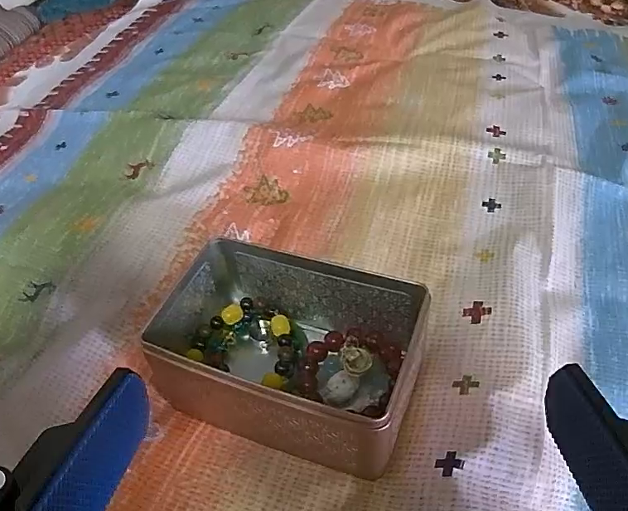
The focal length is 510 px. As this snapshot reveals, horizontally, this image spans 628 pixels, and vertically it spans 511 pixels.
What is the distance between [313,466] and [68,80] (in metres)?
0.64

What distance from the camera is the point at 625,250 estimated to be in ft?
1.18

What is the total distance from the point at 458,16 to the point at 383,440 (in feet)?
2.03

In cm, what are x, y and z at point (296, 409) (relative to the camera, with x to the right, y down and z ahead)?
(-0.9, 7.3, 23.5)

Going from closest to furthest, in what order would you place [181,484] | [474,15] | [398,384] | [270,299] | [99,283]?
1. [398,384]
2. [181,484]
3. [270,299]
4. [99,283]
5. [474,15]

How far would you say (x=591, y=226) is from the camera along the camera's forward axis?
381 mm

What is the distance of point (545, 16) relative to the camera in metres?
0.68

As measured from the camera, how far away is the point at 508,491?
243 millimetres

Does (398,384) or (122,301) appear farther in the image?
(122,301)

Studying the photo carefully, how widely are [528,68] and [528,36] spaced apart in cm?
10.6

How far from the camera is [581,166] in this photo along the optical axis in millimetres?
428

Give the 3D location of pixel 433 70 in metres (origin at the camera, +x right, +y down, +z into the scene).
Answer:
(0.140, -0.219, 0.565)

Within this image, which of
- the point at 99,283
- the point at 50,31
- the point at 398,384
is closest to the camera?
the point at 398,384

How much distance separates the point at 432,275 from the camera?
36.9 cm

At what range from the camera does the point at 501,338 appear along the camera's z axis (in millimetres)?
312

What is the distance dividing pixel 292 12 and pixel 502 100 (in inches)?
14.67

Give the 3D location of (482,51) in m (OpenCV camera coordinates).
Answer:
(0.213, -0.261, 0.590)

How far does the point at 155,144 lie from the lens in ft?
1.61

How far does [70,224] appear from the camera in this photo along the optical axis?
425mm

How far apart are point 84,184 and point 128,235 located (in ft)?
0.36

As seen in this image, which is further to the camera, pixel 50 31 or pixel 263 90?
pixel 50 31

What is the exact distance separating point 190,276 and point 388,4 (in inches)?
23.42

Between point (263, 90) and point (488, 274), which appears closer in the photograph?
point (488, 274)
